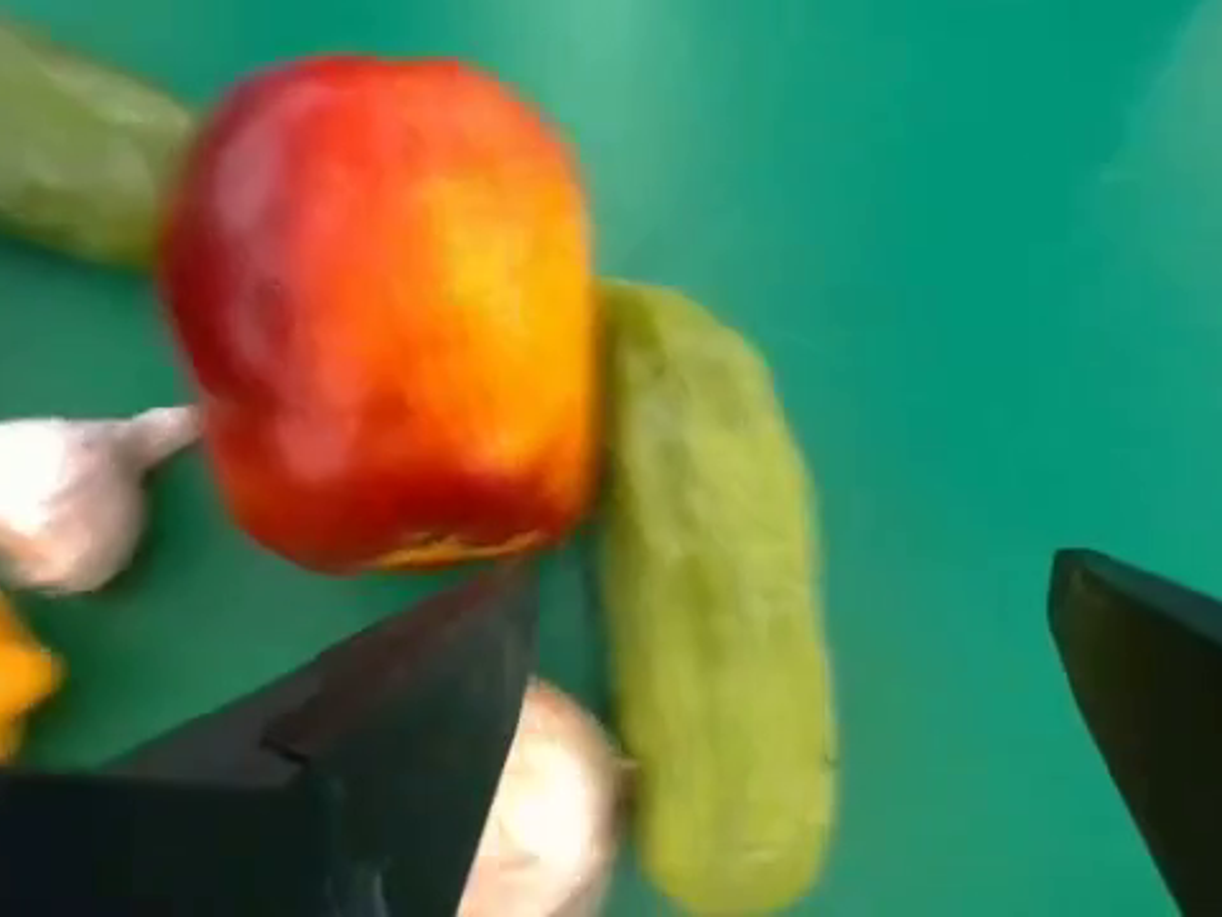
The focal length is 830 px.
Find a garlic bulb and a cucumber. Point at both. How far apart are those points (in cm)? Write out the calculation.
Garlic bulb: at (36, 482), depth ≈ 14.1 cm
Cucumber: at (721, 678), depth ≈ 15.6 cm
Gap in the image plane ≈ 12.4 cm
Depth gap = 15.6 - 14.1 = 1.5 cm
Distance = √(gap in the image plane² + depth gap²) = √(12.4² + 1.5²) = 12.5 cm
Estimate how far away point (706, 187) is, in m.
0.224
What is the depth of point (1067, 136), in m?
0.254
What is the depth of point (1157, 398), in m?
0.239
